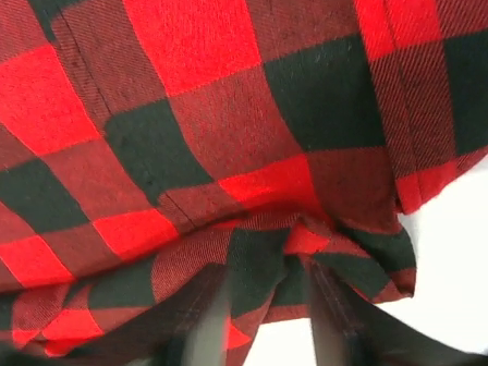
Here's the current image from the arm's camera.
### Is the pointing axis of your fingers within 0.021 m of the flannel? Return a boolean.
false

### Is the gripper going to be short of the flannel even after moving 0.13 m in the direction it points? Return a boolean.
false

